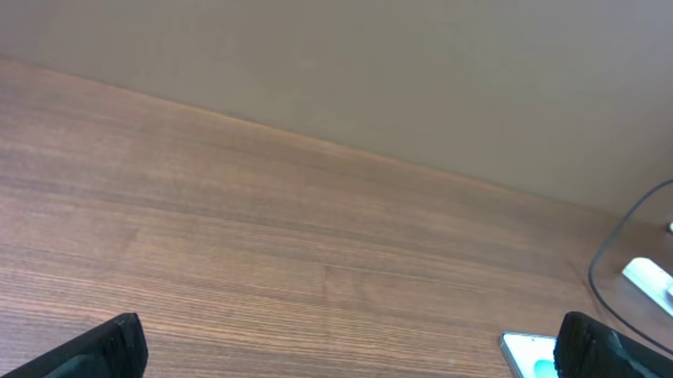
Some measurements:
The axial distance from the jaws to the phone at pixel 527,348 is 201 millimetres.
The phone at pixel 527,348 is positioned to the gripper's right.
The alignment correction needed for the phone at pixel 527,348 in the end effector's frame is 155 millimetres to the right and 221 millimetres down.
